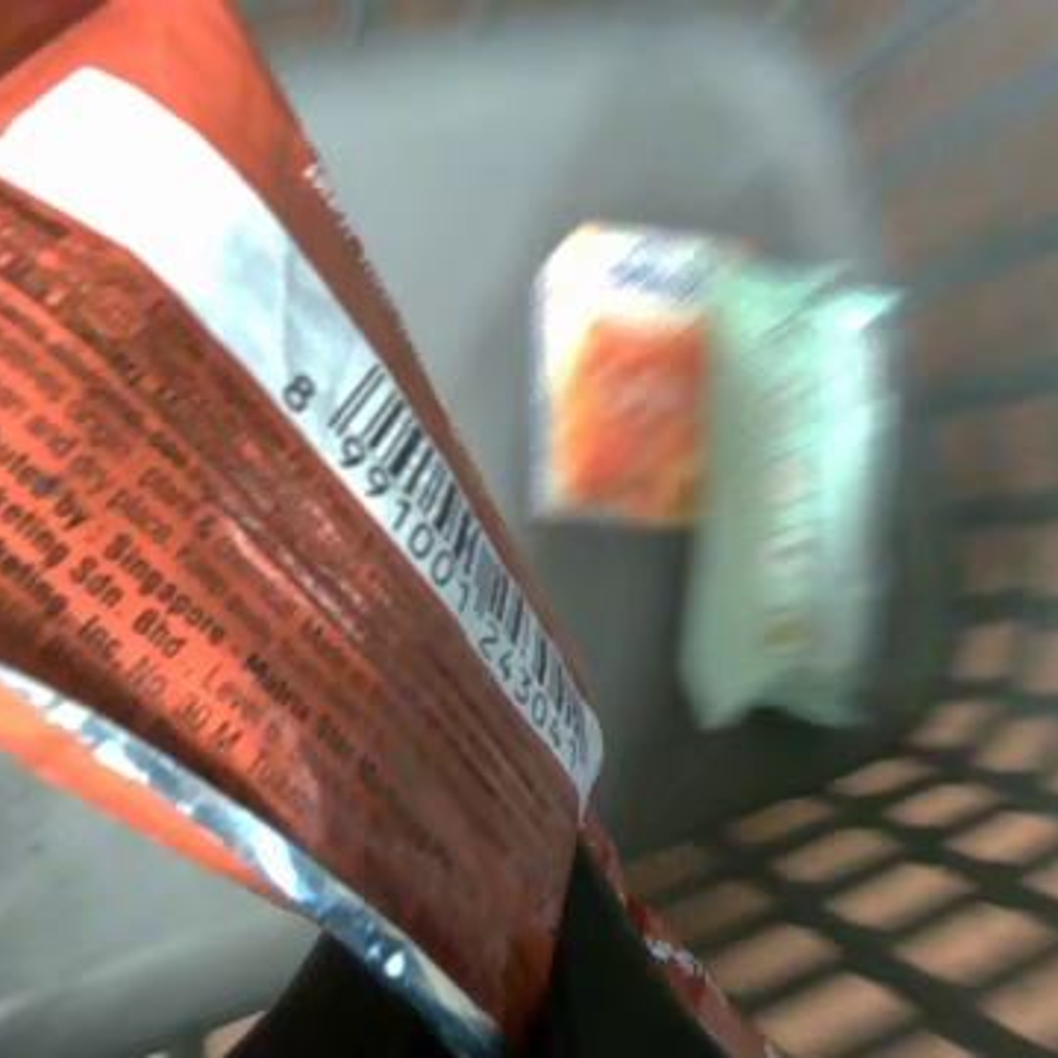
1. Is the green packet at column 800, row 386 more or less of a hazard to an arm working on the left side of the view than to one on the right?
Less
2. If the arm carries something sideways from the snack packet at column 624, row 277 to the green packet at column 800, row 386, which direction does it move across the picture, right or left?
Right
